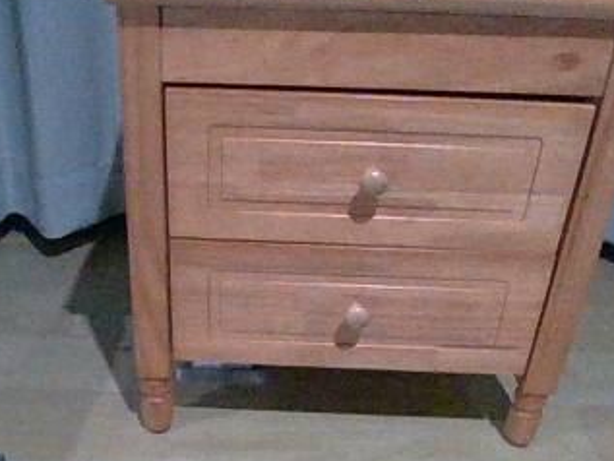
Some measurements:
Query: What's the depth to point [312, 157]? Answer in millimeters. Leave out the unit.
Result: 681
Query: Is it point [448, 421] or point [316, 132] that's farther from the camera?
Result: point [448, 421]
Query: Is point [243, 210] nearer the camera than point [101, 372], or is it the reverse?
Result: point [243, 210]
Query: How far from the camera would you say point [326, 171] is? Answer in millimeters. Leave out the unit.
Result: 686
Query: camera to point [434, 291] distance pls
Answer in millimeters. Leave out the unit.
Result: 738
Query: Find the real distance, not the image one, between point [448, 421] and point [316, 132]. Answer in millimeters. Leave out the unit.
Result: 409
